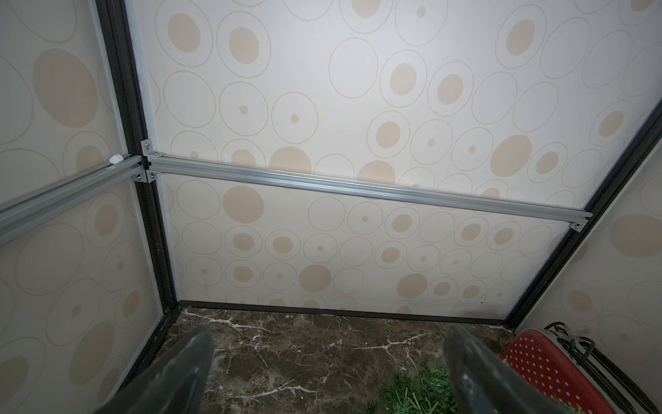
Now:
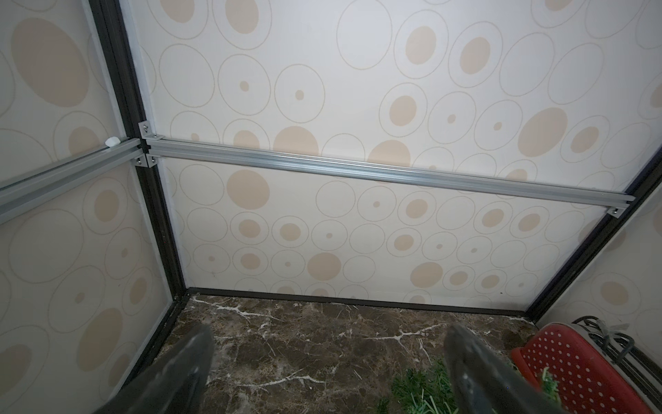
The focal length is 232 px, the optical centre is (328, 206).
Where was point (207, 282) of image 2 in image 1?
[199, 295]
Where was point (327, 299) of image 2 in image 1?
[317, 311]
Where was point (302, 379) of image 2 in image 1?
[293, 389]
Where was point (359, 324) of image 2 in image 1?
[349, 335]
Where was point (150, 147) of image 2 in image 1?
[150, 164]
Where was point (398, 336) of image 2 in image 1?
[386, 346]
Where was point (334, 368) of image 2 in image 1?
[325, 378]
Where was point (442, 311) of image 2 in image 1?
[428, 321]
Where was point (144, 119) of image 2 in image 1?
[146, 137]
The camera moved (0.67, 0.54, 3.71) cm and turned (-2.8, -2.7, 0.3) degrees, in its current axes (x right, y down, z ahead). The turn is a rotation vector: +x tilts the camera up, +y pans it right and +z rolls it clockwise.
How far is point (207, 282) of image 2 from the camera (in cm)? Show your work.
Same point in image 1: (199, 295)
Lens distortion: small
With the camera's turn undone = (199, 295) rotated by (2.8, 2.7, -0.3) degrees = (215, 281)
Shift in x = 215 - 207 = 8 px, too small to triangulate
Estimated depth ≈ 72.1 cm
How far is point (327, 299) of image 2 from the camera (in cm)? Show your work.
Same point in image 1: (317, 311)
Lens distortion: small, but non-square pixels can throw off triangulation
Estimated depth ≈ 74.6 cm
